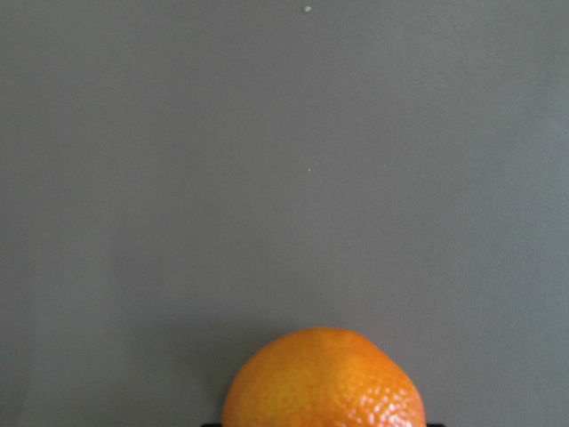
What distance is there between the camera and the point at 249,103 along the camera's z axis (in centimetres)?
18.4

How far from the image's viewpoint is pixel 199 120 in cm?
18.5

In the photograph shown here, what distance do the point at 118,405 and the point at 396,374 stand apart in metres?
0.121

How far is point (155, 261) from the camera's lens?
0.597 ft

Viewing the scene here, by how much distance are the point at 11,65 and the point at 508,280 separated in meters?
0.244

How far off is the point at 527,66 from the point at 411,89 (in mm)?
51

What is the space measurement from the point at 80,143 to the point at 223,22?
8.5cm

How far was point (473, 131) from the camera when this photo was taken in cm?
17.8

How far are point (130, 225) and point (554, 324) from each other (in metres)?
0.186

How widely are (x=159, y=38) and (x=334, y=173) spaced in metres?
0.101

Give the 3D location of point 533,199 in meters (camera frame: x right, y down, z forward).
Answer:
(0.106, -0.005, 0.175)

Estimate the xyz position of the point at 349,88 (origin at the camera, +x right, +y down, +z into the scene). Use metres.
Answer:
(0.028, -0.055, 0.182)

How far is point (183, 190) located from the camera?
0.183 m

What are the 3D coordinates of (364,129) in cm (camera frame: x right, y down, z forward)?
(3.4, -3.6, 18.0)

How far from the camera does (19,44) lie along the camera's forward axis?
0.192 m

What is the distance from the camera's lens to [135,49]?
189 millimetres

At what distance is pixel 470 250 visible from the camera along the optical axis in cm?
17.5

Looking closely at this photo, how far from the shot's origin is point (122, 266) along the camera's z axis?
0.183 metres
